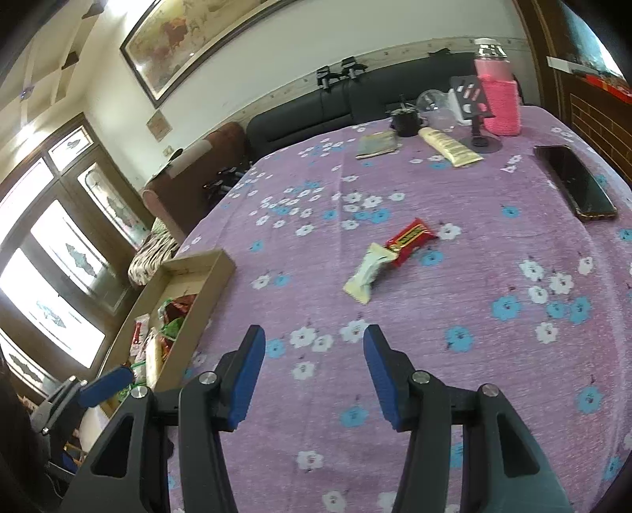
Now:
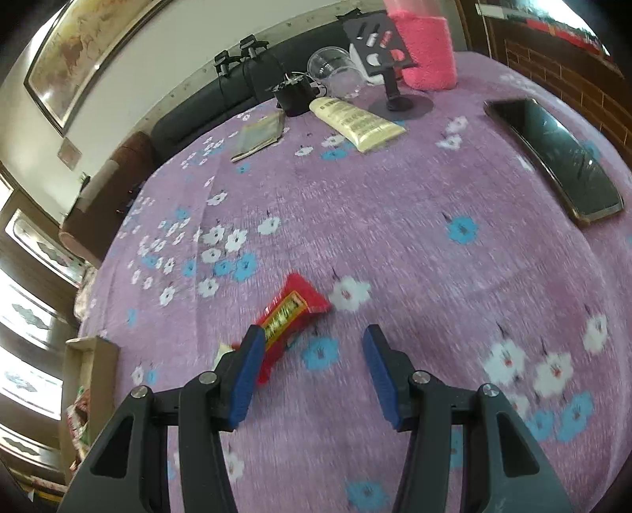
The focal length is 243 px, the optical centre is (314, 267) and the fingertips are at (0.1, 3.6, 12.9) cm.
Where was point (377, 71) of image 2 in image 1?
[468, 117]
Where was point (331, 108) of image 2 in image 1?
[435, 136]
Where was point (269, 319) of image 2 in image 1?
[401, 237]
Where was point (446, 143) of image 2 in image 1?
[506, 169]
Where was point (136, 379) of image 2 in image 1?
[257, 285]
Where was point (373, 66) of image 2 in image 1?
[466, 113]
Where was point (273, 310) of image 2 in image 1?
[404, 233]
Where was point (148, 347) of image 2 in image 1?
[278, 262]
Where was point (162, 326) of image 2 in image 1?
[298, 248]
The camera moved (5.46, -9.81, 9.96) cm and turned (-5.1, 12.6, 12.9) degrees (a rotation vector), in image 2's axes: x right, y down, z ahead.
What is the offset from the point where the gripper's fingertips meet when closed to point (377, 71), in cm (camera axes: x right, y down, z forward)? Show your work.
In image 1: (468, 117)
Lens distortion: too large to triangulate
Depth ≈ 19.1 cm
Right of the camera ≈ 6.7 cm
Down from the camera ≈ -21.0 cm
From the fingertips = (right, down, depth) − fingertips = (6.7, -21.0, 19.1) − (0.1, 3.6, 12.9) = (6.6, -24.6, 6.2) cm
Is that point where the fingertips would close? no
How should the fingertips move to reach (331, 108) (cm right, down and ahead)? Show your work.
In image 1: (435, 136)
Lens distortion: too large to triangulate
Depth ≈ 24.0 cm
Right of the camera ≈ 1.9 cm
Down from the camera ≈ -18.6 cm
From the fingertips = (right, down, depth) − fingertips = (1.9, -18.6, 24.0) − (0.1, 3.6, 12.9) = (1.8, -22.2, 11.1) cm
Is that point where the fingertips would close? no
